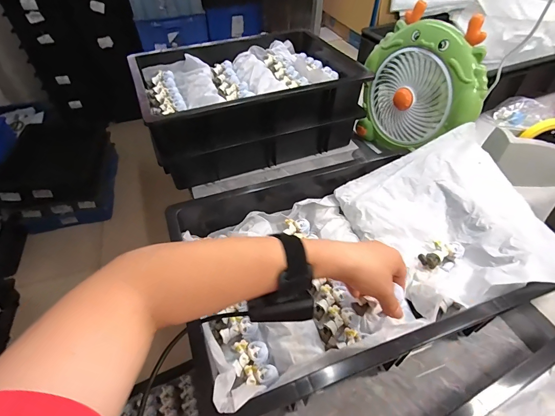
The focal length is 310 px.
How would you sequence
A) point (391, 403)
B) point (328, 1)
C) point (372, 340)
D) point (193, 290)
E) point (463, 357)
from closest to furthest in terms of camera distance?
point (193, 290), point (372, 340), point (391, 403), point (463, 357), point (328, 1)

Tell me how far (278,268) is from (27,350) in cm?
18.3

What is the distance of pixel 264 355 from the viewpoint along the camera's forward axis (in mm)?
391

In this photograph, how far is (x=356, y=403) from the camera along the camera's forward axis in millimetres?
383

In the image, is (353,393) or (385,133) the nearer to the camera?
(353,393)

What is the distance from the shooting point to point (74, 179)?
6.416ft

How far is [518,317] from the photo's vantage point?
1.534 ft

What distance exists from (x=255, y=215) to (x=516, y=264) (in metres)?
0.366

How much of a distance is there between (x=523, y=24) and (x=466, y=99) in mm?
557

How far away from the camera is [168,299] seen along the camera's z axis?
238 millimetres

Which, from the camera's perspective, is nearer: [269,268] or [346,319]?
[269,268]

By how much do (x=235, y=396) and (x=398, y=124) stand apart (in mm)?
615

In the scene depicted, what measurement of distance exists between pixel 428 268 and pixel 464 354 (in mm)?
120

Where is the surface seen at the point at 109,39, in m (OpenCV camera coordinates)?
(-1.284, -1.286, 2.347)

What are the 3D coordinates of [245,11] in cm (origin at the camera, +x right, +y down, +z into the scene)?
(-21.0, -127.8, 203.3)

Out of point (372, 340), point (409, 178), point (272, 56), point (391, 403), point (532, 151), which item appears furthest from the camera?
point (272, 56)

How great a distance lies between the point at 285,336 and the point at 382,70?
0.573m

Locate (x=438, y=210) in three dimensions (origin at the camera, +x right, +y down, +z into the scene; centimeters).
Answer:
(25.5, 0.4, 51.1)

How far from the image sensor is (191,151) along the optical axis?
56.5cm

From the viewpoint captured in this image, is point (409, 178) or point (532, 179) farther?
point (532, 179)

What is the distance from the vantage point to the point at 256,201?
575 millimetres

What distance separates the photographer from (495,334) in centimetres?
44.8

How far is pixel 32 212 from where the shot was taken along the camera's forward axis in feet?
6.819
